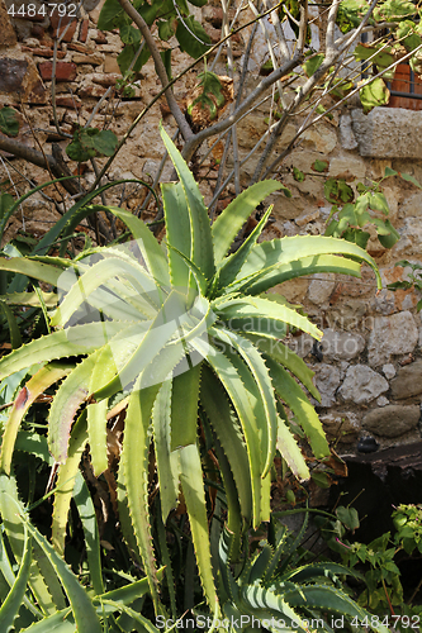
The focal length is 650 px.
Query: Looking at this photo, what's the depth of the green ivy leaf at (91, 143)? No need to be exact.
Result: 1.6 meters
